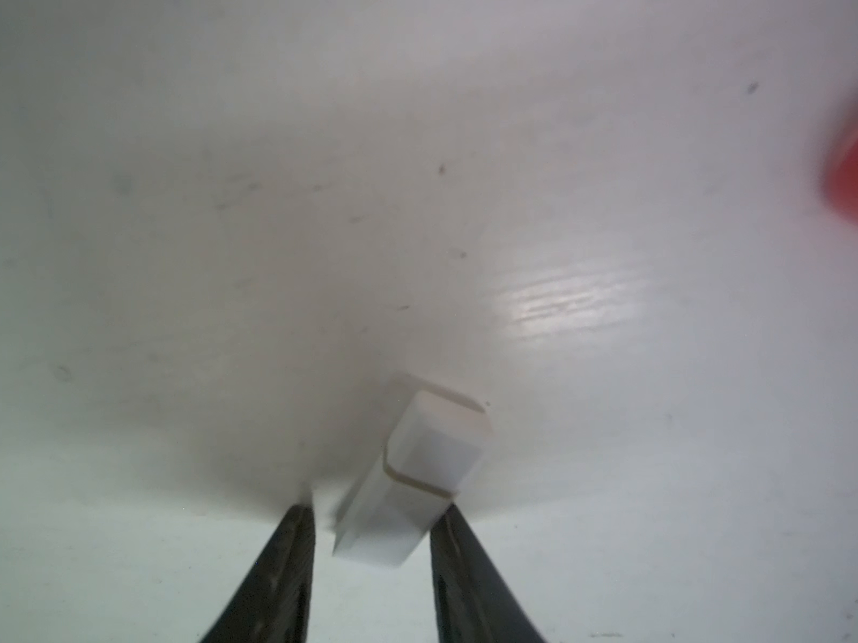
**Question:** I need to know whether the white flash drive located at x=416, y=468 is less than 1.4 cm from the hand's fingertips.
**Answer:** No.

